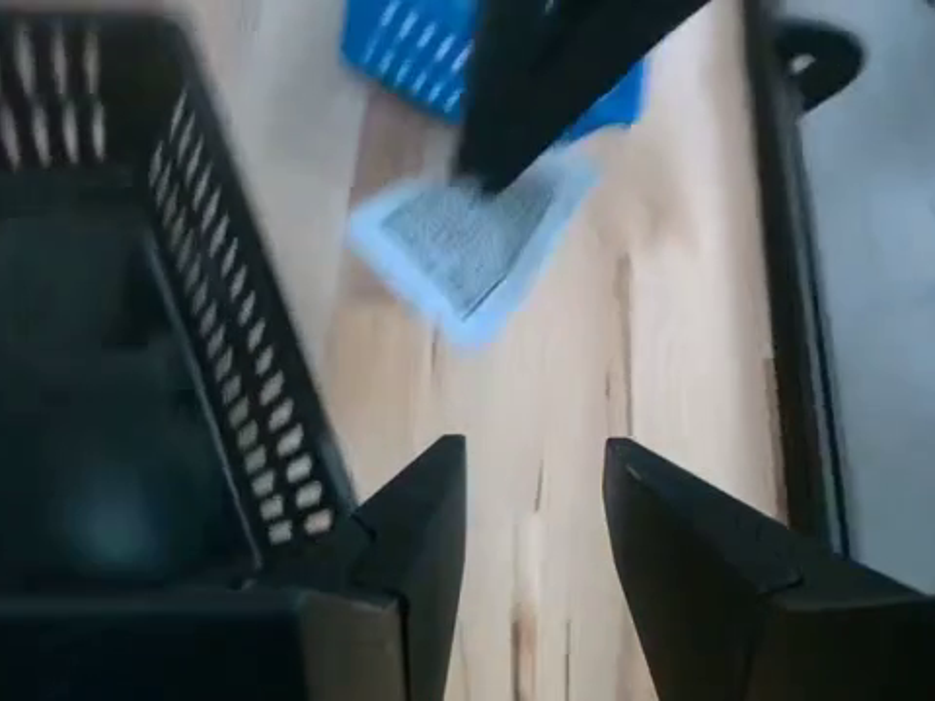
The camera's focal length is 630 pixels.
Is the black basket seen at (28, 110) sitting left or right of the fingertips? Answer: left
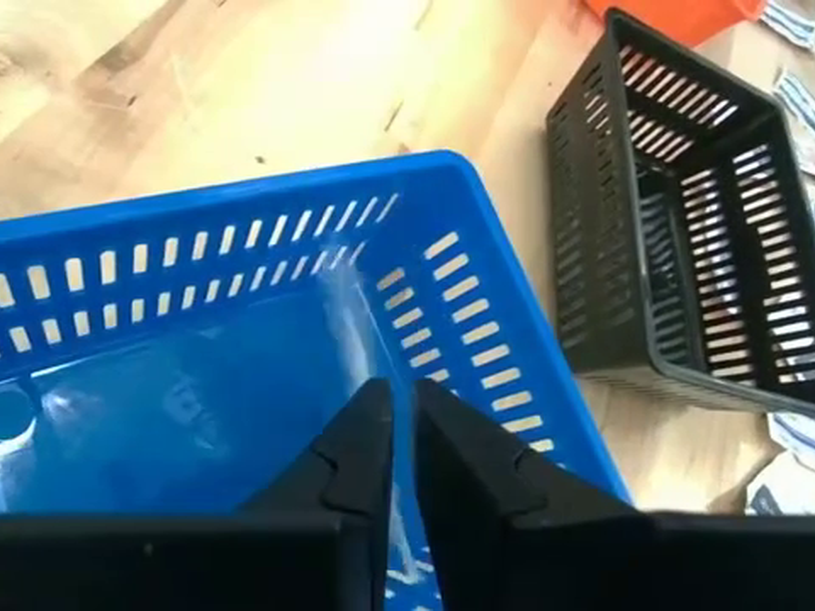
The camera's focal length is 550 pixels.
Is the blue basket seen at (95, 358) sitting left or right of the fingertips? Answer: left
